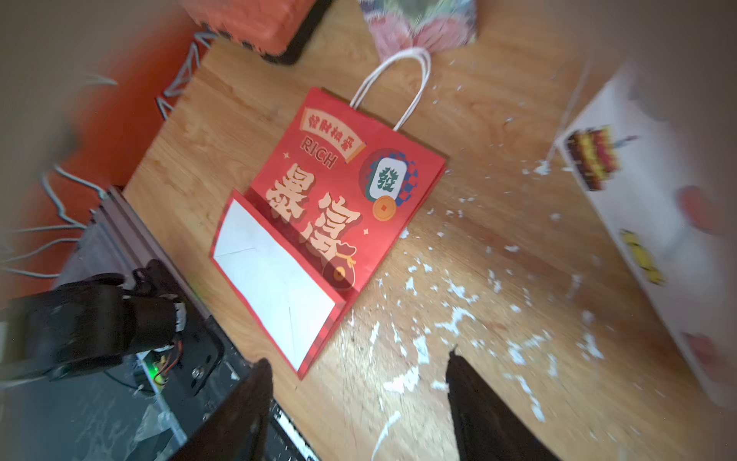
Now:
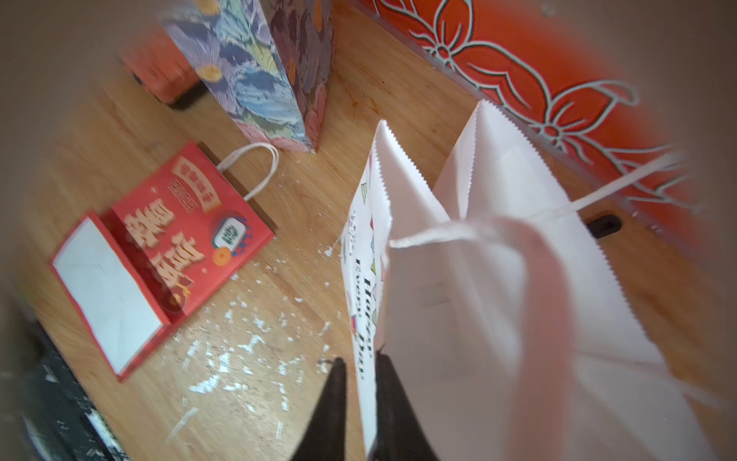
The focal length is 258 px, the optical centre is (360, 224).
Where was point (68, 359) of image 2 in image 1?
[245, 355]
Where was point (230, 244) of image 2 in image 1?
[391, 191]
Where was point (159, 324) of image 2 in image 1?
[333, 305]
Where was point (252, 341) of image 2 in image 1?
[455, 317]
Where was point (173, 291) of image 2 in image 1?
[335, 264]
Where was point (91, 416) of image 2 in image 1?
[281, 419]
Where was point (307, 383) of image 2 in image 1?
[568, 376]
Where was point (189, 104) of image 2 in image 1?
[300, 53]
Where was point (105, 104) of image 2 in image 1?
[223, 90]
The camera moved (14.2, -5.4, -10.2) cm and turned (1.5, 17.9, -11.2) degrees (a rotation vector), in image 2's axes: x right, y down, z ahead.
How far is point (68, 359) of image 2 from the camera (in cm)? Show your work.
Same point in image 1: (245, 355)
Lens distortion: small, but non-square pixels can throw off triangulation
Depth ~ 35.1 cm
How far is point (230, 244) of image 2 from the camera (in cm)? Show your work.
Same point in image 1: (391, 191)
Lens distortion: small
Without the rotation = (391, 191) rotated by (-1.5, -17.9, 11.2) degrees = (315, 196)
Disparity in x = 315 - 230 = 85 px
Pixels from centre = 315 - 360 = -45 px
Depth = (focal length * move right - pixels from centre * move ahead) / disparity = (258 * 14.2 - (-45) * (-10.2)) / 85 = (3663.6 - 459) / 85 = 3204.6 / 85 = 37.7 cm
